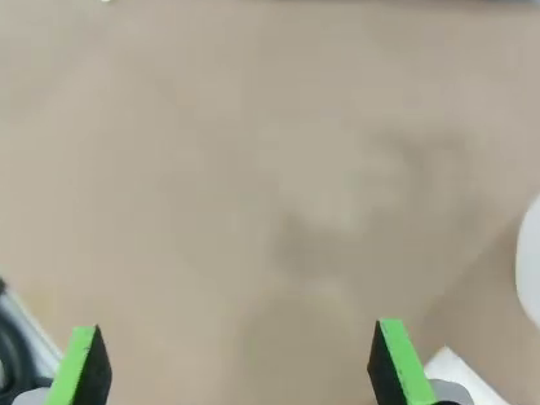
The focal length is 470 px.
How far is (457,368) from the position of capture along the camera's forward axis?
0.372 m

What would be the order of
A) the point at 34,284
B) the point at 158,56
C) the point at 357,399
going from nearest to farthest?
1. the point at 357,399
2. the point at 158,56
3. the point at 34,284

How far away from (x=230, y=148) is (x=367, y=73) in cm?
13.7

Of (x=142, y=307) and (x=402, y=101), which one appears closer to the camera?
(x=402, y=101)

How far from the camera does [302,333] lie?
41.1cm

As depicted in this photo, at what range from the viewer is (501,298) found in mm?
367

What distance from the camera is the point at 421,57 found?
14.70 inches

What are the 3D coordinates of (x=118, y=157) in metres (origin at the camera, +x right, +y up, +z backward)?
(-0.150, 0.045, -0.446)

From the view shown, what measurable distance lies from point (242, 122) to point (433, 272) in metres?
0.212

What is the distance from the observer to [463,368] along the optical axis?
370 millimetres

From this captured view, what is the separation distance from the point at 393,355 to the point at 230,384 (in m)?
0.352

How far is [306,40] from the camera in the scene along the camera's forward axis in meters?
0.396

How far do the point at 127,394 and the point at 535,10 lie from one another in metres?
0.553

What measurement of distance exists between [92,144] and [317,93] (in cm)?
23.0

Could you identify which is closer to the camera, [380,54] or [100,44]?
[380,54]

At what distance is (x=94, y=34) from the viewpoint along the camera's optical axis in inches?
17.59

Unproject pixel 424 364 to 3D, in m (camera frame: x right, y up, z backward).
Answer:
(0.137, -0.143, -0.385)

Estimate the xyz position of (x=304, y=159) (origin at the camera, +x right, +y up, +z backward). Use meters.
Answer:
(0.029, 0.037, -0.403)

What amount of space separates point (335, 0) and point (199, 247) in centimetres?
25.6

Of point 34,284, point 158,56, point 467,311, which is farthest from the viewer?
point 34,284

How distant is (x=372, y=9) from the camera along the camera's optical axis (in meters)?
0.381

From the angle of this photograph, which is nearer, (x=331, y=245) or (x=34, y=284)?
(x=331, y=245)

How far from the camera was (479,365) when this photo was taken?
373 mm
